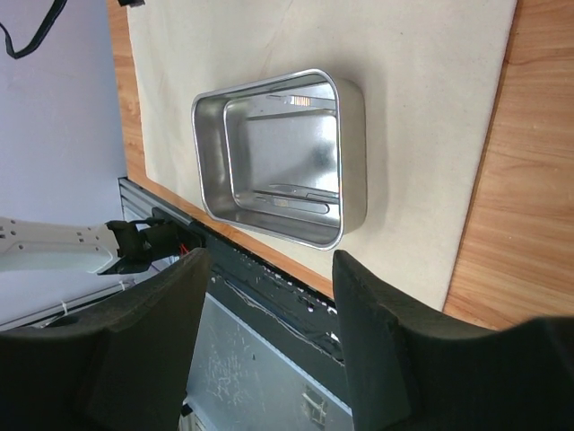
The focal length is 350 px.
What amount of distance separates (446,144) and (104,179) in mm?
805

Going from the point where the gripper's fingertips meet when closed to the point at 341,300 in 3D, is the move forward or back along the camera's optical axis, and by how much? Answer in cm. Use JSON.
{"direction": "back", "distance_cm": 2.1}

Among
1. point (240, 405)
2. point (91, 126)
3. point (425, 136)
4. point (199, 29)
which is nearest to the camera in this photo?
point (425, 136)

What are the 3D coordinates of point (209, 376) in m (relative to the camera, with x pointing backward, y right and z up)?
(-0.711, -0.154, -0.335)

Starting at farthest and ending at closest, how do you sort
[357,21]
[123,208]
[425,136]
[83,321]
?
[123,208], [357,21], [425,136], [83,321]

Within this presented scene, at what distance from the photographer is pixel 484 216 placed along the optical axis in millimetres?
256

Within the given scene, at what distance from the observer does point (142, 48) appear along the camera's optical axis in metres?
0.59

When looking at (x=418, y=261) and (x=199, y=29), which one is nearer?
(x=418, y=261)

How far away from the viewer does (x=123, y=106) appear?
2.436 feet

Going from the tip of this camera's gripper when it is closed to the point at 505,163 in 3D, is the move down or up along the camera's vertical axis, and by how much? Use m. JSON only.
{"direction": "up", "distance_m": 0.054}

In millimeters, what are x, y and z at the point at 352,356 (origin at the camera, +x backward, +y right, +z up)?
(-109, 21, -45)

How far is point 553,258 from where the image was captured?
231 millimetres

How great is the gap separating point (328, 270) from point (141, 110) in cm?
48.8

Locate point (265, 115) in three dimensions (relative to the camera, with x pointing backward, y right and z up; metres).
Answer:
(-0.407, -0.023, 0.114)

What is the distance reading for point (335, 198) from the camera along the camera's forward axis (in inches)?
13.91

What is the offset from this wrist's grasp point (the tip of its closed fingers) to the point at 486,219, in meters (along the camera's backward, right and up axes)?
(-0.107, 0.156, 0.015)

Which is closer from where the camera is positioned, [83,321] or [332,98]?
[83,321]

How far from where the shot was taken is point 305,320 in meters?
0.44

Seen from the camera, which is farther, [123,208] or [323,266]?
[123,208]

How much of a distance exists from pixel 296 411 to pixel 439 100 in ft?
1.48

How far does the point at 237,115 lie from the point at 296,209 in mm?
149

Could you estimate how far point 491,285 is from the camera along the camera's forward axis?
264mm

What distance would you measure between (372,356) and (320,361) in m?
0.38

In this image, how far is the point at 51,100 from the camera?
28.31 inches

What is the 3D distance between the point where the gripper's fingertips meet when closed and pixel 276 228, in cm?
23.7

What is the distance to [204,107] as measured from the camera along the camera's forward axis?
43.9 centimetres

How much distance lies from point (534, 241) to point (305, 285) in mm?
251
